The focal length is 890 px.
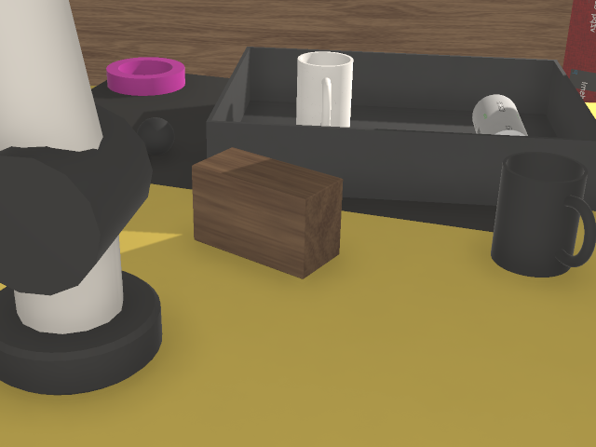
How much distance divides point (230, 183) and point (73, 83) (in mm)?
233

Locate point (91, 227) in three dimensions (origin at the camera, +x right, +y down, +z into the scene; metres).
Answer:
(-0.129, 0.003, 0.555)

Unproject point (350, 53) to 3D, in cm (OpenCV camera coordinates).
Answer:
(6.8, -22.1, 115.3)

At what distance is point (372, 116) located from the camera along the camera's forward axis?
114.2 cm

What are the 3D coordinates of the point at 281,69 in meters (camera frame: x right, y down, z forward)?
(-0.022, -0.203, 1.170)

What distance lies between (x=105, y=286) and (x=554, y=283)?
1.265 feet

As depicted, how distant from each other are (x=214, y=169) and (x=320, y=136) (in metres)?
0.152

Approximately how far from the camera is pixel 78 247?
0.562 m

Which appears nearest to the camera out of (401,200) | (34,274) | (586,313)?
(34,274)

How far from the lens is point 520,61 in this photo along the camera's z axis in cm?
113.9

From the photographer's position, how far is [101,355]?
1.973ft

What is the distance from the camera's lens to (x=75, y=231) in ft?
1.830

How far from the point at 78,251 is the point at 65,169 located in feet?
0.179

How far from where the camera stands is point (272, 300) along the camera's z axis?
73.1cm

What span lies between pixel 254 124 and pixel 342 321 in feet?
0.891

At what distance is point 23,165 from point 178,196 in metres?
0.374

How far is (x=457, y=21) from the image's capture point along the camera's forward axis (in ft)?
5.007

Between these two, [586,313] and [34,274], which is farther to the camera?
[586,313]

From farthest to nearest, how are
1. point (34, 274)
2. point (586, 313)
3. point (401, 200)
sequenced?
point (401, 200) > point (586, 313) > point (34, 274)

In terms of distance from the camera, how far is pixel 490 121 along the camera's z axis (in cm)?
99.1

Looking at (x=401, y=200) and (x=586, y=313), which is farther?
(x=401, y=200)

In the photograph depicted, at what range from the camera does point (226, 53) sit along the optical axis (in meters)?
1.568
